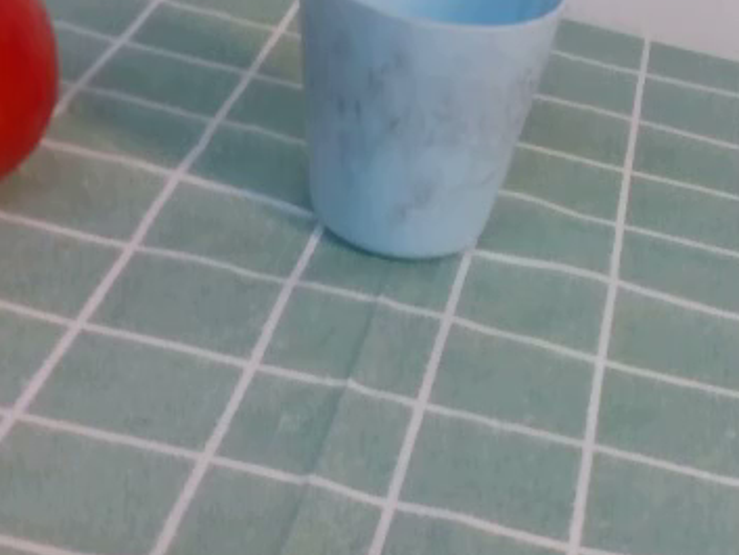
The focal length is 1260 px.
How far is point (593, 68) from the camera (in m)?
0.51
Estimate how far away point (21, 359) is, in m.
0.33
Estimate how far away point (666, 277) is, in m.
0.41
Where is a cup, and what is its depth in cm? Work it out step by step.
Location: (421, 141)
Opposite edges: (306, 83), (536, 83)
Span in the image = 536 − 306 = 230 px
True span ≈ 6.4 cm
Depth = focal length × true span / span in the image = 1260 × 6.4 / 230 = 35.1 cm
